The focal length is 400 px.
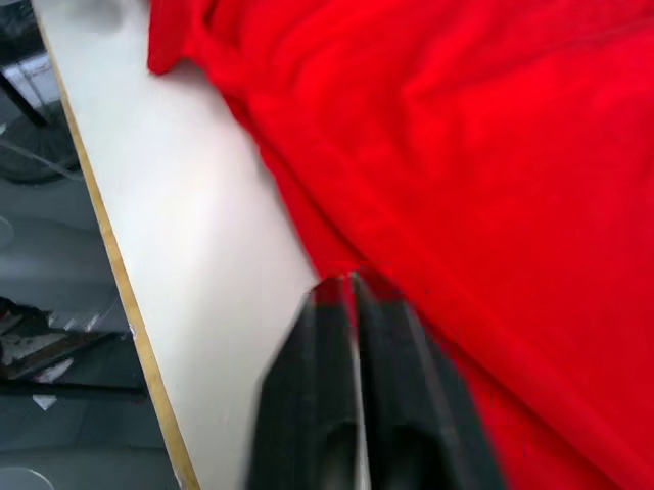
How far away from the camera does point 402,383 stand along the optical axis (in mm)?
61

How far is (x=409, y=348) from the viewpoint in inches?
2.62

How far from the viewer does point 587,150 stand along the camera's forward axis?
0.175m

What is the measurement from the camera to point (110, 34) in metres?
0.273

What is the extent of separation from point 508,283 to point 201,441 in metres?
0.122

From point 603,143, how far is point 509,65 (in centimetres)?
6.1

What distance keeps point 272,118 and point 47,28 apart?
0.224 m

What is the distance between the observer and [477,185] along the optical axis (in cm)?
16.3

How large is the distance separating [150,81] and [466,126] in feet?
0.609

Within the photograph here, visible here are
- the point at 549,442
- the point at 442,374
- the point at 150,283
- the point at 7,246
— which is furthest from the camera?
the point at 7,246

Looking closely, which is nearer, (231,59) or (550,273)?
(550,273)

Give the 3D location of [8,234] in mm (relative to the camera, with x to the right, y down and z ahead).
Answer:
(-311, -8, 386)

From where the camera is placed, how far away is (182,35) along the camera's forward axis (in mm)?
216

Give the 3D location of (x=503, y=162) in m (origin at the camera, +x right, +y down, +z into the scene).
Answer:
(0.074, -0.033, 0.168)

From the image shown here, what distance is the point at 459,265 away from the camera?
0.148m

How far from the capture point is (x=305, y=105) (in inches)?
7.71

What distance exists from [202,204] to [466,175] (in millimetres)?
116

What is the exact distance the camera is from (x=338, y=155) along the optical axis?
0.571 ft

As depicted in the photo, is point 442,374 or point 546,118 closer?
point 442,374

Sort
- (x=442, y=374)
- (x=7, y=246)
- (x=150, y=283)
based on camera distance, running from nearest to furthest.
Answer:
(x=442, y=374) → (x=150, y=283) → (x=7, y=246)

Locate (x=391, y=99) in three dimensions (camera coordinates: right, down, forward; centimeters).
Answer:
(3.1, -6.9, 19.3)

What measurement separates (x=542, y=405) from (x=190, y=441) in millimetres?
118

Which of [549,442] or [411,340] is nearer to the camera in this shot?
[411,340]
